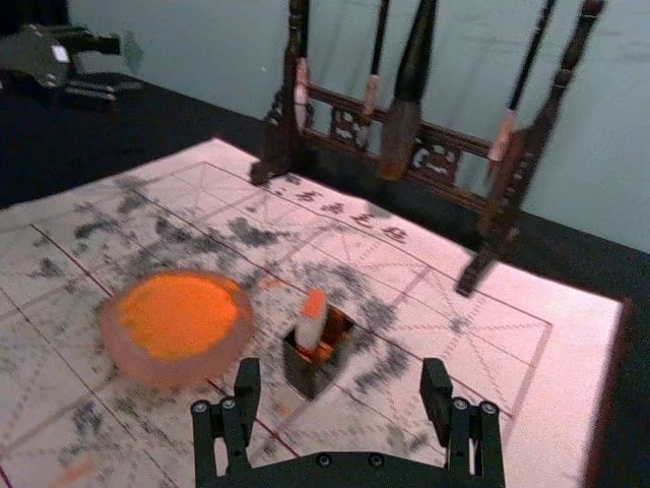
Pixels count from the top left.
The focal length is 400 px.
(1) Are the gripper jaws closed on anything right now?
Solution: No, they're open and empty.
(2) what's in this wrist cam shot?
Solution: A gripper faces a white gridded calligraphy sheet with ink smudges, holding a round dish with orange contents and a small dark square container, with a dark wooden rack of hanging brushes behind.
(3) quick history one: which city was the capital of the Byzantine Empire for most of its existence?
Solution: Constantinople
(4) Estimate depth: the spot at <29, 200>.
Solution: Approx. 386mm.
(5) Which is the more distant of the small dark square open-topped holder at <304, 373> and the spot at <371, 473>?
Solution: The small dark square open-topped holder at <304, 373>.
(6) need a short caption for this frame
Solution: Gripper over a calligraphy practice sheet
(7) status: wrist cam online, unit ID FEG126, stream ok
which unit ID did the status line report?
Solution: FEG126
